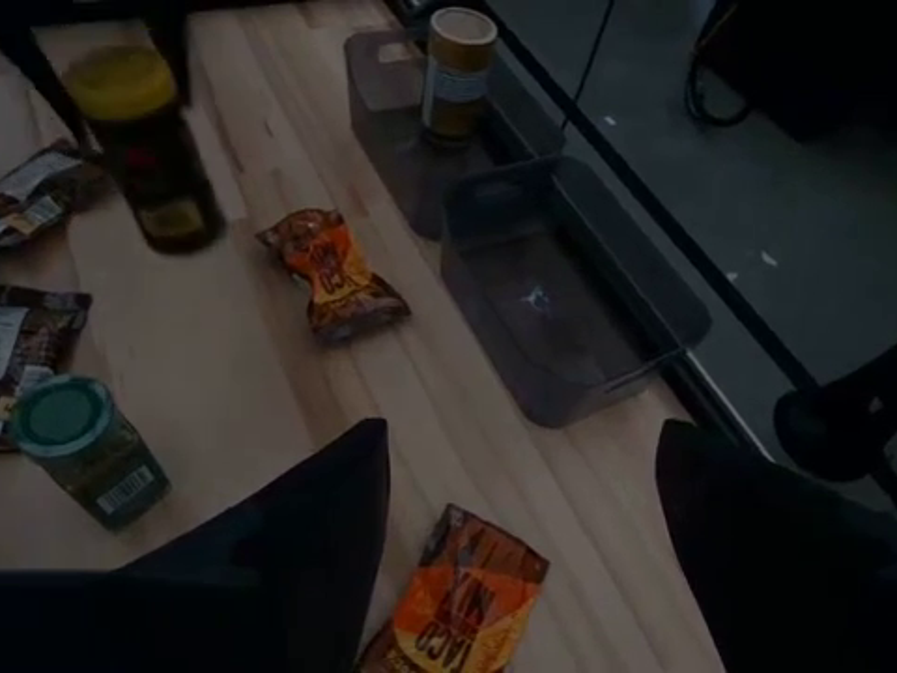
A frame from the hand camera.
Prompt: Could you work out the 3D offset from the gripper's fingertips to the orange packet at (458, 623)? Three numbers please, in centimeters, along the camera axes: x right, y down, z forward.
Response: -1.9, 14.8, 24.9

